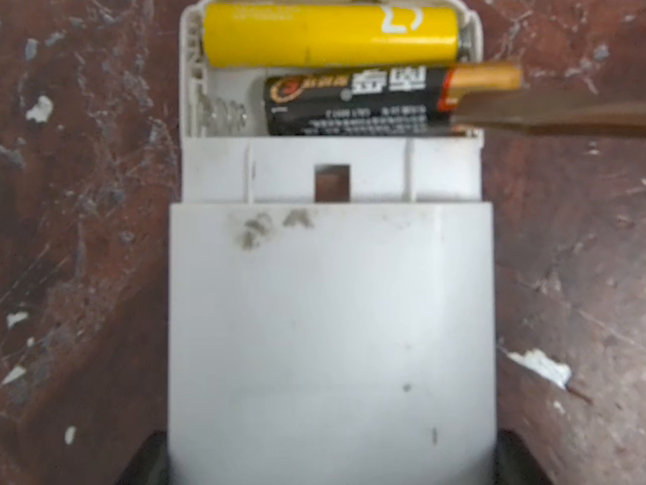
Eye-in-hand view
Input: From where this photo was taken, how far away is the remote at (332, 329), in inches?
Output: 3.4
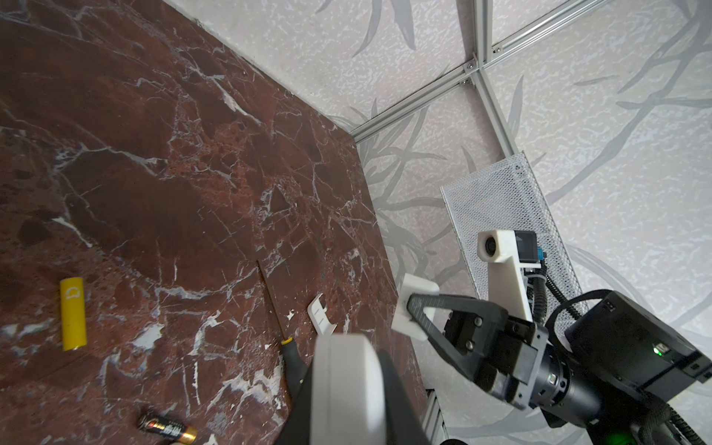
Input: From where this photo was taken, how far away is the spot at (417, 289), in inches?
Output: 9.4
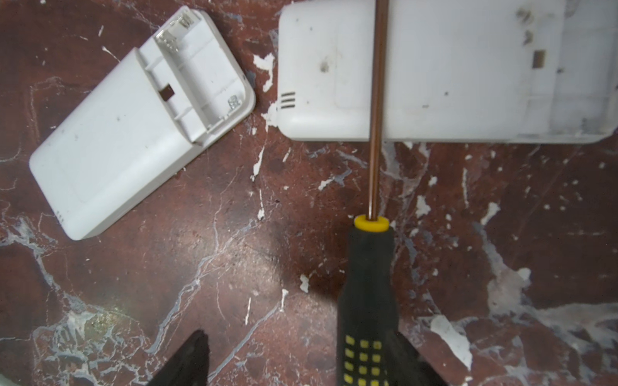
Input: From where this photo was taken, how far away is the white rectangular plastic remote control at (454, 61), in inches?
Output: 4.0
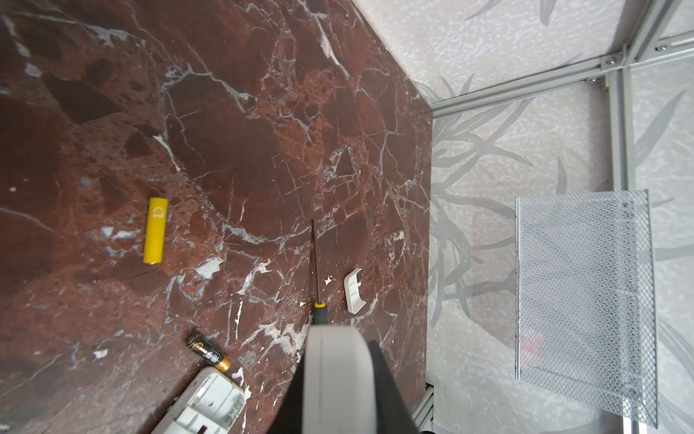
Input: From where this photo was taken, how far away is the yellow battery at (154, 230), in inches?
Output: 6.7
